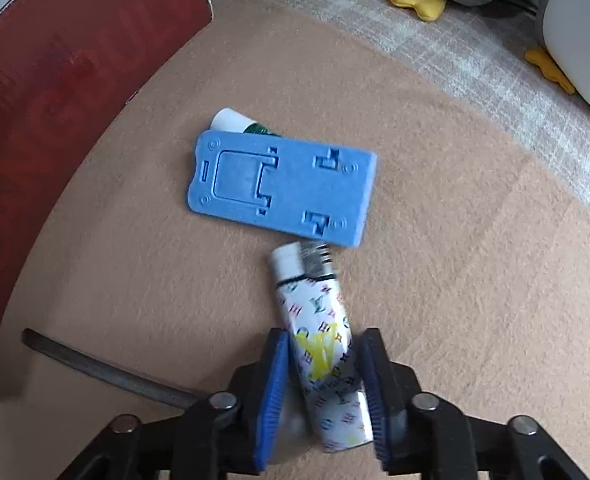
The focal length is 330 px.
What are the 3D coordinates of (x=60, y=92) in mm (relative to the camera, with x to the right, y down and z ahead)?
(-117, -73, 122)

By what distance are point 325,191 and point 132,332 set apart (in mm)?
103

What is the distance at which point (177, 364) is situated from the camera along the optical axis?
0.13 metres

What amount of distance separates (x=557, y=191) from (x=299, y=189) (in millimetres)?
136

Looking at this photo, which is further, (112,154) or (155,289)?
(112,154)

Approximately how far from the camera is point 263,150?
0.13 meters

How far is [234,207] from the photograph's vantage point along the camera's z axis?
0.13 m

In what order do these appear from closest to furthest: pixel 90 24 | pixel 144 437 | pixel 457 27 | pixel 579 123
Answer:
pixel 144 437 < pixel 90 24 < pixel 579 123 < pixel 457 27

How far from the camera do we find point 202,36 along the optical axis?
7.09 inches

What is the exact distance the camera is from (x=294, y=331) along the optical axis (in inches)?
4.66

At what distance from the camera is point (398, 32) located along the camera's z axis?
0.17m

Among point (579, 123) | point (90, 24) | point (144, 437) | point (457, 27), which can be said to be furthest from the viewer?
point (457, 27)

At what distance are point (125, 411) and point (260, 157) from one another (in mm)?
127

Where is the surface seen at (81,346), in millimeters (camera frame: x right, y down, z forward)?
(-106, 50, 133)

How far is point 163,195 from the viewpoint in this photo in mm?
149

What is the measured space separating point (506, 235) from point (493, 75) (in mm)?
105

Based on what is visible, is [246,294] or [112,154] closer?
[246,294]

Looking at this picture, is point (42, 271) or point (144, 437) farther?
point (42, 271)

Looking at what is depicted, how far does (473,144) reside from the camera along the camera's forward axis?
0.473 feet

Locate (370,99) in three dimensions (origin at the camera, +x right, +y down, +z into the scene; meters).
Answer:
(0.037, -0.072, 0.155)

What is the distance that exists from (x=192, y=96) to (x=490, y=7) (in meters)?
0.23

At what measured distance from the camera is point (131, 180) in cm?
15.3

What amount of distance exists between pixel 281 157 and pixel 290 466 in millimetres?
124
